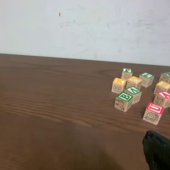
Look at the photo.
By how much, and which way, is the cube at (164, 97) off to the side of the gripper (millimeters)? 223 right
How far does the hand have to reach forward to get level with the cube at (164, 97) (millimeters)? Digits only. 232
